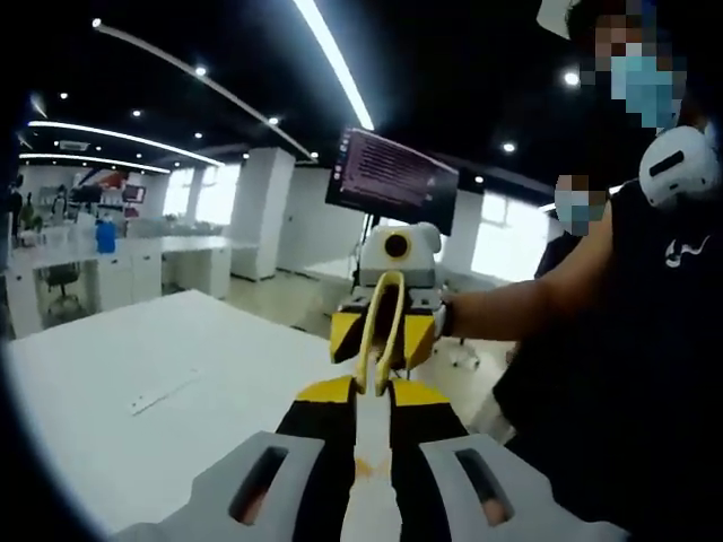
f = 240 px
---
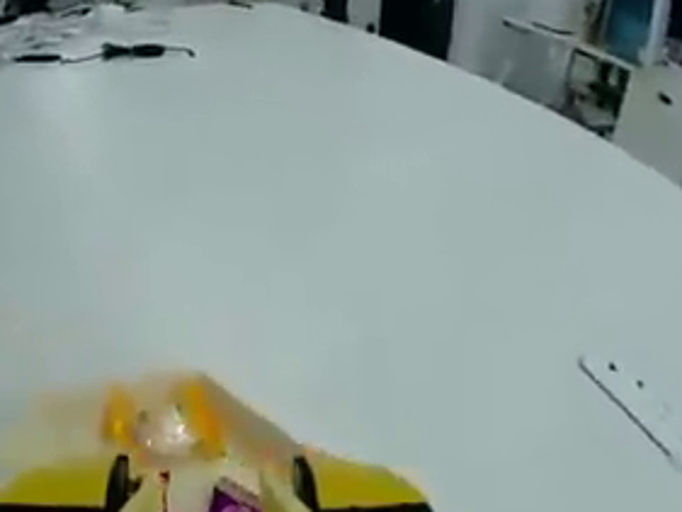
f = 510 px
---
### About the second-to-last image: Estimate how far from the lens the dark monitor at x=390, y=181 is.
93 cm.

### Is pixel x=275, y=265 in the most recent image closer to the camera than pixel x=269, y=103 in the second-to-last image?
Yes.

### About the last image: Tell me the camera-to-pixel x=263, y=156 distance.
65 cm.

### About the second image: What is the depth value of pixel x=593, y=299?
50 cm.

